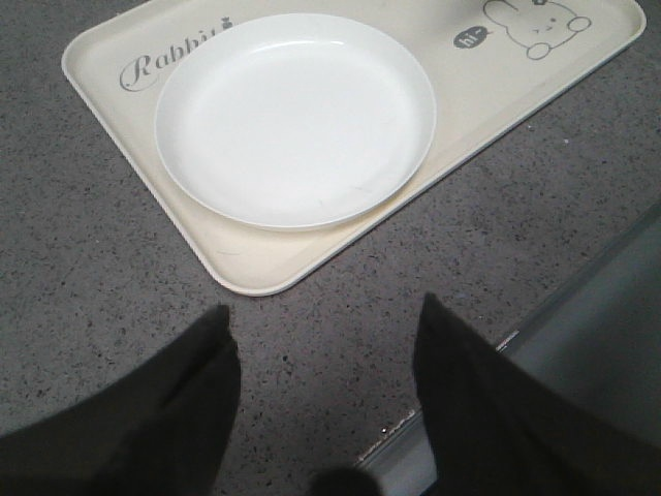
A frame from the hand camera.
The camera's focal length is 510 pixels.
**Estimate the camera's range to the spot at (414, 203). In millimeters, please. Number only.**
317

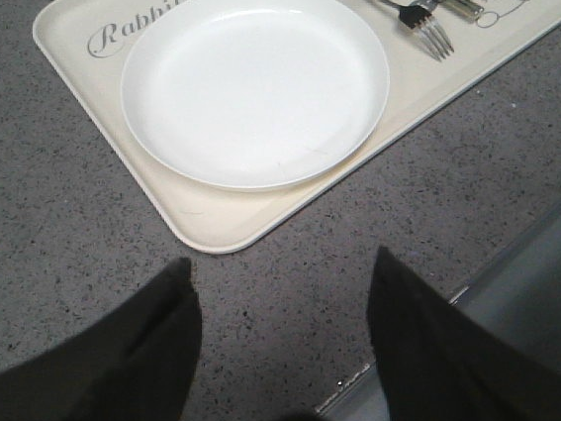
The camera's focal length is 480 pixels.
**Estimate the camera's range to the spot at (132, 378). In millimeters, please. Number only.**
79

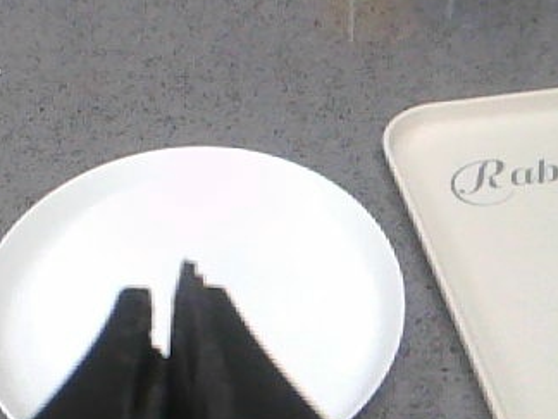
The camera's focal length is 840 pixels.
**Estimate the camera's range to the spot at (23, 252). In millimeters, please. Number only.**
393

